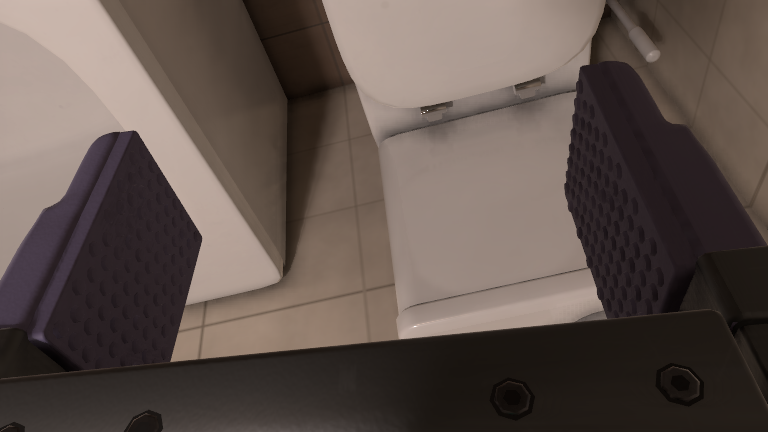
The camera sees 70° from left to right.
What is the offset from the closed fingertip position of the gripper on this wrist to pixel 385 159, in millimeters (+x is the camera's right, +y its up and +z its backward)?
(7, 80, -772)

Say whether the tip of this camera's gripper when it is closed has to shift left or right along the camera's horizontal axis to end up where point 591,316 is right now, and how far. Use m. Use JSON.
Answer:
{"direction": "right", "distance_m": 0.266}

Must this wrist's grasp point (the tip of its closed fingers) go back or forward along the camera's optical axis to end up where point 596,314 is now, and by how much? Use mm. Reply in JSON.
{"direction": "forward", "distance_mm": 565}

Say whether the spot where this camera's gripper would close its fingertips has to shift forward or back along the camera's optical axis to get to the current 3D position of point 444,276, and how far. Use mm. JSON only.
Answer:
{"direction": "forward", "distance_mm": 595}

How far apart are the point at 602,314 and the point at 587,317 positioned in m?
0.018

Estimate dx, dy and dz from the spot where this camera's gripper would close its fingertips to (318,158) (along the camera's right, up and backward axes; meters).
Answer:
(-0.138, 0.113, -1.073)

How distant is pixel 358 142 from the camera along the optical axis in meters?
1.207

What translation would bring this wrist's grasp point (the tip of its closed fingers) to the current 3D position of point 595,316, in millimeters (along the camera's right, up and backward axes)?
(270, -139, -564)

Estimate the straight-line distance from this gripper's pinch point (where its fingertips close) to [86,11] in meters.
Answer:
0.594

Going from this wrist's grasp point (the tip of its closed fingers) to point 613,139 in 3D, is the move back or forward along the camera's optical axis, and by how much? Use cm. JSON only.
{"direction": "back", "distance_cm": 3.4}

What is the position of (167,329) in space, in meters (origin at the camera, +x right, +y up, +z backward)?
(-0.048, -0.025, -0.123)

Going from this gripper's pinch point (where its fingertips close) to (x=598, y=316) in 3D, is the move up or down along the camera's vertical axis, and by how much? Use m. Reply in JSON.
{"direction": "down", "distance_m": 0.139}

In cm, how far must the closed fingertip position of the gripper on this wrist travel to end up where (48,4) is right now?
60.7

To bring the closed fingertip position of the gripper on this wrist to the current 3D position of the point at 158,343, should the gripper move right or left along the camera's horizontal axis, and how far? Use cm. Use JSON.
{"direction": "left", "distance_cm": 4.4}

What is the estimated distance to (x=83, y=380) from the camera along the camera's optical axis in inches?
2.81

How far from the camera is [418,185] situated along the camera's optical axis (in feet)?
2.761

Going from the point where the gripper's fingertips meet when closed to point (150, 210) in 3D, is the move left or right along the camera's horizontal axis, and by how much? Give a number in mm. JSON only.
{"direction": "left", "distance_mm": 47}

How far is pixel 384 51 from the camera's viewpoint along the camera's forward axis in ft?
2.525
